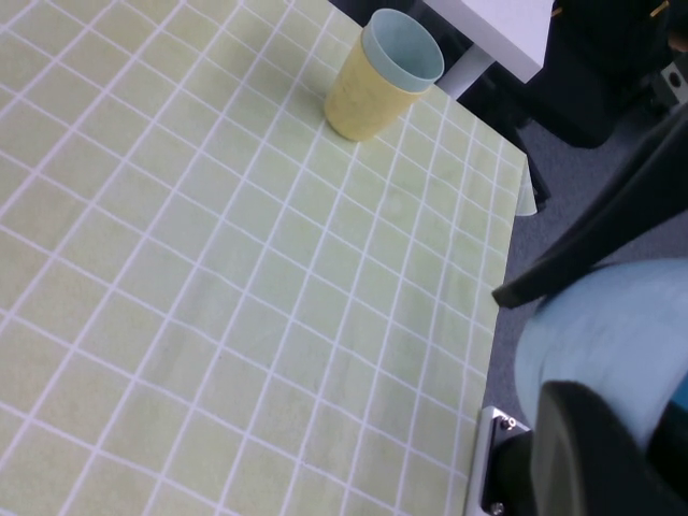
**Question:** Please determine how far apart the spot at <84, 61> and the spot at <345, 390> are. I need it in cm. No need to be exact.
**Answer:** About 34 centimeters.

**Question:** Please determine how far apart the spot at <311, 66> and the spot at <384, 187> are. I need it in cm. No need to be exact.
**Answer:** About 16 centimeters.

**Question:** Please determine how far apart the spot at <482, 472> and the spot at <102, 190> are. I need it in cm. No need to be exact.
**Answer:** About 36 centimeters.

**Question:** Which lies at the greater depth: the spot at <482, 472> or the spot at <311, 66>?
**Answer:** The spot at <311, 66>.

